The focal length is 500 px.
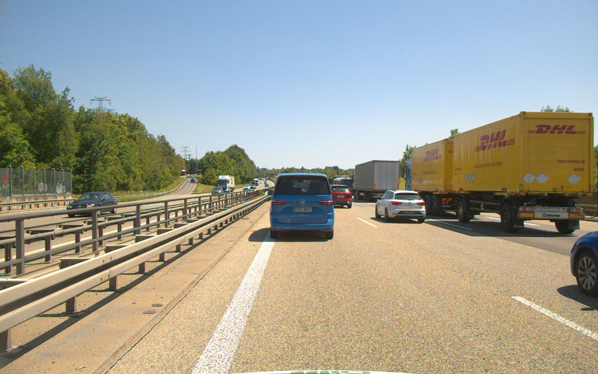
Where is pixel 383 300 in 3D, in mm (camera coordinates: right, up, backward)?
(1096, -1532, -6931)

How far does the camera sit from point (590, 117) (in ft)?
56.2

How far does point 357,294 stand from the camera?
7.40 metres

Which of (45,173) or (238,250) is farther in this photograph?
(45,173)

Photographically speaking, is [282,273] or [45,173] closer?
[282,273]

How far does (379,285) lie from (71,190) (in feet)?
178

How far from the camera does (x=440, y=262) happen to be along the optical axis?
1049 centimetres

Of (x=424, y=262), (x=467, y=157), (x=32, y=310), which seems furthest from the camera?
(x=467, y=157)

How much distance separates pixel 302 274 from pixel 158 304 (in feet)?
10.5

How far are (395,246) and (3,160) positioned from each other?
4757 cm

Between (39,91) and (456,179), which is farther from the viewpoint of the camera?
(39,91)

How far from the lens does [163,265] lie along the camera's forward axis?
9315 mm

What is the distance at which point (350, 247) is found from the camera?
1293 centimetres

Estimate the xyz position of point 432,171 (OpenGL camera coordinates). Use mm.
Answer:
(7278, 688, -28487)

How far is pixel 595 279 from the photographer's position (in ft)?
24.3

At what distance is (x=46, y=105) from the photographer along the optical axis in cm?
5511

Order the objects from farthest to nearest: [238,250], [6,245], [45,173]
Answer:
[45,173] → [238,250] → [6,245]

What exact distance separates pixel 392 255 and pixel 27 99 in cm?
5503

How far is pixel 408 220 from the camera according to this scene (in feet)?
78.5

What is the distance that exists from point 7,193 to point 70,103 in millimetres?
12307

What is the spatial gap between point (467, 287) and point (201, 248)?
6.37 m

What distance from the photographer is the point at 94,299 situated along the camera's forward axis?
21.2 ft

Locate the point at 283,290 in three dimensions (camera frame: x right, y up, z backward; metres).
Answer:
(-0.31, -1.54, -7.62)
